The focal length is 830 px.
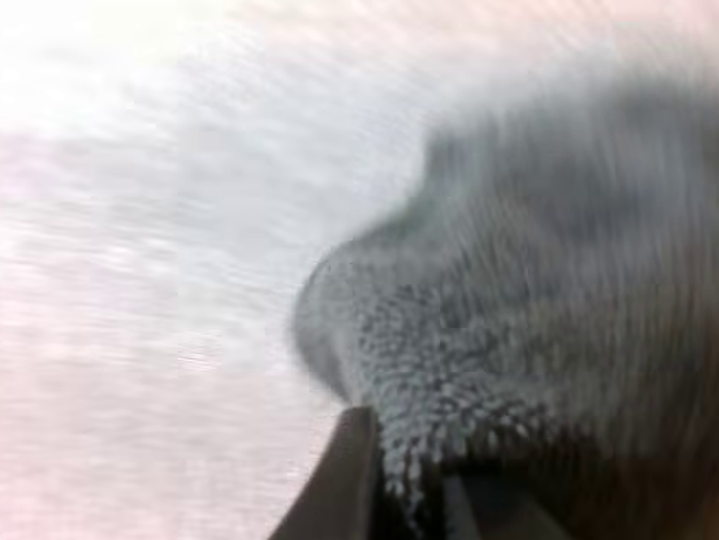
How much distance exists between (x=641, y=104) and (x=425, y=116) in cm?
8.5

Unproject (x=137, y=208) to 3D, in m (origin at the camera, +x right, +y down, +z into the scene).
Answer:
(-0.100, -0.028, 0.378)

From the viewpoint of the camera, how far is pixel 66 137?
0.397m

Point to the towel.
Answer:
(517, 345)

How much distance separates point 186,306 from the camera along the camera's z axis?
0.361 metres

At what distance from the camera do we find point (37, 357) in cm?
37.5

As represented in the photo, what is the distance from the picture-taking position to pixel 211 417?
346 millimetres

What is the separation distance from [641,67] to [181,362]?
0.731ft

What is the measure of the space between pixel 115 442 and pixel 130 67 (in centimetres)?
17.3

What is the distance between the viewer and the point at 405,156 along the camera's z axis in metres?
0.348

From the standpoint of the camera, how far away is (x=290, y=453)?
0.334 m

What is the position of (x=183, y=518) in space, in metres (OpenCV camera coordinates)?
(-0.071, 0.101, 0.339)

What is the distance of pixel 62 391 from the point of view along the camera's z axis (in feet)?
1.207

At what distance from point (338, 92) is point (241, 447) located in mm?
157

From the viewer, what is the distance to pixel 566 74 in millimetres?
336
